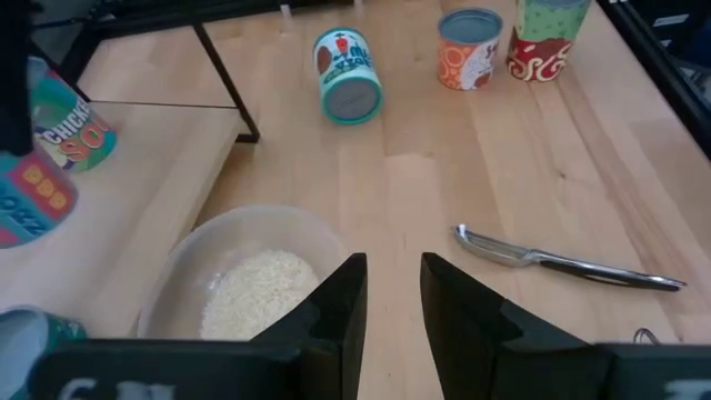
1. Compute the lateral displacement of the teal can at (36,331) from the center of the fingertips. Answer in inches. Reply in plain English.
The left/right displacement of the teal can at (36,331) relative to the tool tip is 8.7 in left.
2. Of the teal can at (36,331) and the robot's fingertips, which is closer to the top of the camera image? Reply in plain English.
The robot's fingertips are nearer the top of the camera image than the teal can at (36,331).
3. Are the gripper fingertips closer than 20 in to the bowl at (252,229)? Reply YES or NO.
YES
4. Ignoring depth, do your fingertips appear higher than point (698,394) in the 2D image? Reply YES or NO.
YES.
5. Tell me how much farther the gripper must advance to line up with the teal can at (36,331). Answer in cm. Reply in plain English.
For the fingertips to be even with the teal can at (36,331), the arm must advance 9.2 cm.
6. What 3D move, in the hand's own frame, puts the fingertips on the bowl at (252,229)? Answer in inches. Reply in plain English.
Measured from the fingertips in the end effector's frame, the bowl at (252,229) lies 3.9 in left, 2.6 in down and 6.9 in forward.
